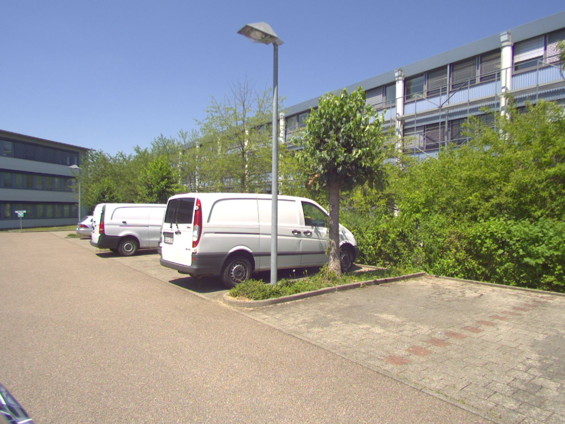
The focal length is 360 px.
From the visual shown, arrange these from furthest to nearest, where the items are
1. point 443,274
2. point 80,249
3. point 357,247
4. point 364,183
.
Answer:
1. point 80,249
2. point 357,247
3. point 443,274
4. point 364,183

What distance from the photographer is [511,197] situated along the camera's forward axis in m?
7.52

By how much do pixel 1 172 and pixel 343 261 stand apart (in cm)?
4239

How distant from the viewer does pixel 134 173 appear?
33.4 meters

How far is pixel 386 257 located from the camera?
9914 millimetres

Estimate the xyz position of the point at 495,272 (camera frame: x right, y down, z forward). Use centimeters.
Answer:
(448, 124, 757)

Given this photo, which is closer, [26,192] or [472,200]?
[472,200]

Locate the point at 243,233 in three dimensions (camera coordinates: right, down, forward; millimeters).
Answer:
(-768, 407, 7048)

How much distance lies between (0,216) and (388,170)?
45.3 meters

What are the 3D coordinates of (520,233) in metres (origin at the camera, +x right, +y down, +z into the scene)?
(4.75, 0.42, 7.20)

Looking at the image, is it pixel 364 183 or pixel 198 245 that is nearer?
pixel 198 245

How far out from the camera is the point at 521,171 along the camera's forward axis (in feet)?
24.9

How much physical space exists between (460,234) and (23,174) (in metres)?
44.8

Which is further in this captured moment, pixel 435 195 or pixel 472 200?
pixel 435 195

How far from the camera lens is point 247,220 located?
714 cm

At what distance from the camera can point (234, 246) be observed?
22.5 feet

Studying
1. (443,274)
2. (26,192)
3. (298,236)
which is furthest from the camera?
(26,192)

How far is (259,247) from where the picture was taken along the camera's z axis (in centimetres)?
724

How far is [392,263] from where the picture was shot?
31.3 feet

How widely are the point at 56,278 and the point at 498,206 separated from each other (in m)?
10.5

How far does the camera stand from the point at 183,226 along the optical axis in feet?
22.4

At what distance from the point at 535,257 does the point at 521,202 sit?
1.29 meters

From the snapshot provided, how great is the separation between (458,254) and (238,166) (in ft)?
55.1
